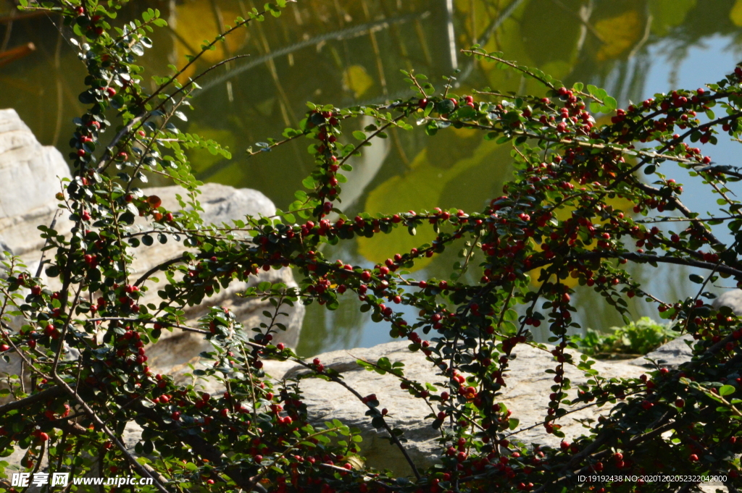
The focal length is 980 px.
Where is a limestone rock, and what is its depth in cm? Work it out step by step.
Position in the image: (414, 410)
Edges: (304, 401), (640, 371)
Span in pixels = sqrt((640 - 304)^2 + (401 - 371)^2) = 337 px
Real span: about 50.0 cm
Depth = focal length * real span / span in pixels = 980 * 50.0 / 337 = 145.4 cm
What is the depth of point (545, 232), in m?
1.064
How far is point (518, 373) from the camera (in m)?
1.519
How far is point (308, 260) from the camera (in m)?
1.083
